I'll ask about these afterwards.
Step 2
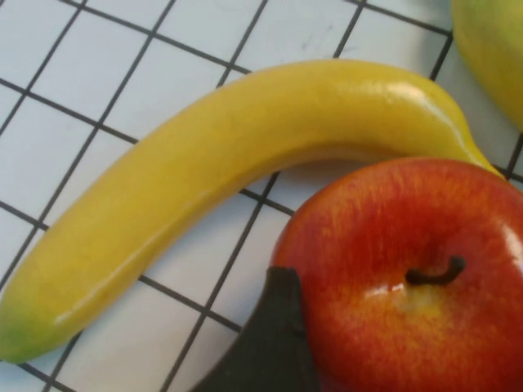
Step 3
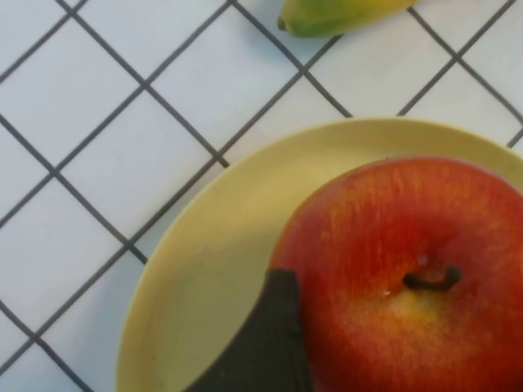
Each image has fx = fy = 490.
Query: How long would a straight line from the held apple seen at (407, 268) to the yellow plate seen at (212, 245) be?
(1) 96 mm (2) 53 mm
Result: (1) 96 mm
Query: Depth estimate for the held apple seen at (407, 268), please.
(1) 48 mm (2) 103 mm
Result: (2) 103 mm
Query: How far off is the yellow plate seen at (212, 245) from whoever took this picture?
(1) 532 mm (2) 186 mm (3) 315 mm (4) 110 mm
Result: (2) 186 mm
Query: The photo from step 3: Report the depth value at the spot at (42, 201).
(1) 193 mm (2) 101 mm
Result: (1) 193 mm
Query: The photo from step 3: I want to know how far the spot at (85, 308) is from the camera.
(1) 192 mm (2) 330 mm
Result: (1) 192 mm
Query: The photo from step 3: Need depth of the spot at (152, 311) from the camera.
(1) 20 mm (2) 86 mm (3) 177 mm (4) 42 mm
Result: (3) 177 mm
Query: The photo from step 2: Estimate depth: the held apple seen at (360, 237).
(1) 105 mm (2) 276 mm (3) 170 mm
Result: (1) 105 mm
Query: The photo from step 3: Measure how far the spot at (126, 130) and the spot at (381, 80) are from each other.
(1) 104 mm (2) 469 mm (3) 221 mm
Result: (1) 104 mm
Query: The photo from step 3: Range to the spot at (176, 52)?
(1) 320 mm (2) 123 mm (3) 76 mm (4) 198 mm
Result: (4) 198 mm
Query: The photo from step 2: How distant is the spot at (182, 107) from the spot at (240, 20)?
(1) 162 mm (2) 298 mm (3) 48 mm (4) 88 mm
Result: (3) 48 mm
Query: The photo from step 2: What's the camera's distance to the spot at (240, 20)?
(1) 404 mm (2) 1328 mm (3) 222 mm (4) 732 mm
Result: (3) 222 mm
